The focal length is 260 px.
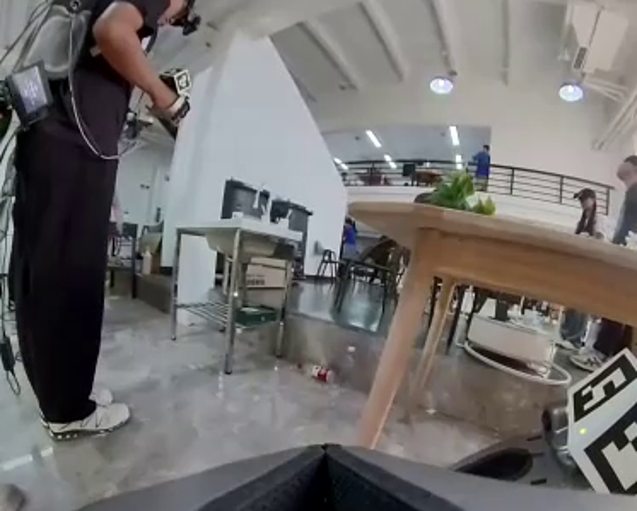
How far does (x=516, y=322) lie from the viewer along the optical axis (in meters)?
1.140

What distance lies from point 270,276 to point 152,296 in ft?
4.050

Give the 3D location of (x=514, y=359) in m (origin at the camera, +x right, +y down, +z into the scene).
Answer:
(1.016, 0.480, 1.056)

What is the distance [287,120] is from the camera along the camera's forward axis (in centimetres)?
373.8

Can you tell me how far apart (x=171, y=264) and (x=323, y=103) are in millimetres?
7349

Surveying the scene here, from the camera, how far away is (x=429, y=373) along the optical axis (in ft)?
3.658

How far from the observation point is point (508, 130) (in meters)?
5.607

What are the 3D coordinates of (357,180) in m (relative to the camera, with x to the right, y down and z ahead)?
(1.156, -2.268, 7.836)

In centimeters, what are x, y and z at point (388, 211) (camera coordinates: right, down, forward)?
(10.3, -6.8, 38.7)

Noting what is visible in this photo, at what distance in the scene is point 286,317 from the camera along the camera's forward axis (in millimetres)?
1573

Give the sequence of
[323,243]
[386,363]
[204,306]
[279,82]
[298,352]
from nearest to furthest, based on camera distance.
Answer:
[386,363] < [298,352] < [204,306] < [279,82] < [323,243]

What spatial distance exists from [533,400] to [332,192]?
15.829ft

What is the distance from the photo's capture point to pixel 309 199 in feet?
14.631

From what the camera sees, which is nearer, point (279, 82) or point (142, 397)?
point (142, 397)

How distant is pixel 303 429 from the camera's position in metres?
0.830

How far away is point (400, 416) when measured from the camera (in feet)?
3.314

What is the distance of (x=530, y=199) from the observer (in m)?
5.221

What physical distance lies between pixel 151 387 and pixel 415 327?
1.144 meters

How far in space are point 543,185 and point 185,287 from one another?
7.444 metres

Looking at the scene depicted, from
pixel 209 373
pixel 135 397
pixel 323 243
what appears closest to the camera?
pixel 135 397

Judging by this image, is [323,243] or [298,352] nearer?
[298,352]

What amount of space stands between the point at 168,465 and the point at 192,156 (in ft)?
7.201

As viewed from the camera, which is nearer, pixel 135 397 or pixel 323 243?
pixel 135 397
